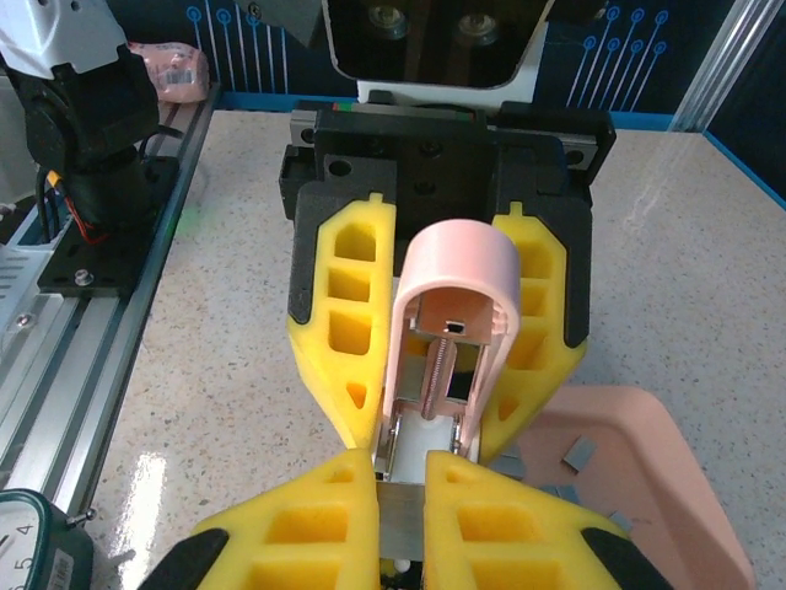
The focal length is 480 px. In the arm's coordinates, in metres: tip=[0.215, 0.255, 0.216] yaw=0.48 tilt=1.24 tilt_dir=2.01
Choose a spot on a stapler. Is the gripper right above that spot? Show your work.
Stapler: pixel (461, 258)
Where the gripper would land: below the image
Gap right in the image ≈ 0.005 m
Gap up in the image ≈ 0.020 m
Image right, in the arm's axes = (cos(yaw), sin(yaw)) = (cos(0.48), sin(0.48)) = (0.887, 0.462)
Image up, in the arm's axes = (-sin(yaw), cos(yaw)) = (-0.462, 0.887)
Move = gap right × image right + gap up × image up = 0.005 × (0.887, 0.462) + 0.020 × (-0.462, 0.887) = (-0.005, 0.020) m
New position = tip + move = (0.215, 0.255) + (-0.005, 0.020) = (0.210, 0.275) m
Length of the move = √((-0.005)² + 0.020²) = 0.021 m
Lined up (within 0.02 m)? 0.021 ≥ 0.02, so no
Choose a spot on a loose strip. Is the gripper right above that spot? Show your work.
Loose strip: pixel (575, 456)
Where the gripper would land: below the image
Gap right in the image ≈ 0.144 m
Gap up in the image ≈ 0.111 m
Image right, in the arm's axes = (cos(yaw), sin(yaw)) = (cos(0.48), sin(0.48)) = (0.887, 0.462)
Image up, in the arm's axes = (-sin(yaw), cos(yaw)) = (-0.462, 0.887)
Move = gap right × image right + gap up × image up = 0.144 × (0.887, 0.462) + 0.111 × (-0.462, 0.887) = (0.076, 0.165) m
New position = tip + move = (0.215, 0.255) + (0.076, 0.165) = (0.291, 0.420) m
Length of the move = √(0.076² + 0.165²) = 0.182 m
Lined up (within 0.02 m)? 0.182 ≥ 0.02, so no
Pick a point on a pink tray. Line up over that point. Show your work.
Pink tray: pixel (663, 492)
Where the gripper would land: below the image
Gap right in the image ≈ 0.197 m
Gap up in the image ≈ 0.088 m
Image right, in the arm's axes = (cos(yaw), sin(yaw)) = (cos(0.48), sin(0.48)) = (0.887, 0.462)
Image up, in the arm's axes = (-sin(yaw), cos(yaw)) = (-0.462, 0.887)
Move = gap right × image right + gap up × image up = 0.197 × (0.887, 0.462) + 0.088 × (-0.462, 0.887) = (0.134, 0.169) m
New position = tip + move = (0.215, 0.255) + (0.134, 0.169) = (0.349, 0.424) m
Length of the move = √(0.134² + 0.169²) = 0.216 m
Lined up already (within 0.02 m)? 0.216 ≥ 0.02, so no
